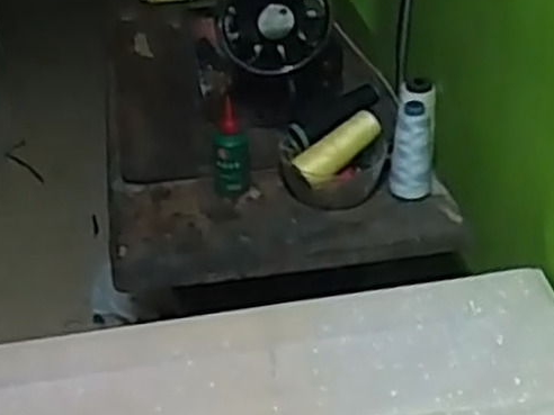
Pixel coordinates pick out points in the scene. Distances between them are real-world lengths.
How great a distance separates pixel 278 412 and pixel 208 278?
20.0 cm

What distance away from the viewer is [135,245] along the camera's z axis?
0.935 metres

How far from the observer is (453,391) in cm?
75.8

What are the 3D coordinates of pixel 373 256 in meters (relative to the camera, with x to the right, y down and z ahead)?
(0.101, 0.052, 0.924)

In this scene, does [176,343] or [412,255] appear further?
[412,255]

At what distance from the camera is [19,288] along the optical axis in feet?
6.271

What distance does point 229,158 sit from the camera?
967 millimetres

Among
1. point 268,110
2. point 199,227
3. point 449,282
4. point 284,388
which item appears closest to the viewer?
point 284,388

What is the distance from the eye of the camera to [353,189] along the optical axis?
971mm

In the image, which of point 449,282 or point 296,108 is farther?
point 296,108

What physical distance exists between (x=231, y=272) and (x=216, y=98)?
34.0cm

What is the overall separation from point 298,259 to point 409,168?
0.158 meters

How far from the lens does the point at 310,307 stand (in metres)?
0.825

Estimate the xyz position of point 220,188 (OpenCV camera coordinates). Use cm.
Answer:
(-6.6, -2.3, 99.9)

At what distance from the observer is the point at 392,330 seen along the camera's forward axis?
2.656 feet

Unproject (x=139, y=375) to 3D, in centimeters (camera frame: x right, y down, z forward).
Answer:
(-12.3, 14.8, 77.1)

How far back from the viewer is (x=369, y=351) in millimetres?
789

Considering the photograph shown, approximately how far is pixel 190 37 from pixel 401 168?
1.517 feet

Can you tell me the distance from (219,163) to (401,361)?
12.70 inches

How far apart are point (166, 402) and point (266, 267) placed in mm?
218

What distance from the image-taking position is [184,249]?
914 mm

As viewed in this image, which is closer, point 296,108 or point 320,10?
point 320,10

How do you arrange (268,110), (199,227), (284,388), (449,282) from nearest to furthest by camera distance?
(284,388) → (449,282) → (199,227) → (268,110)
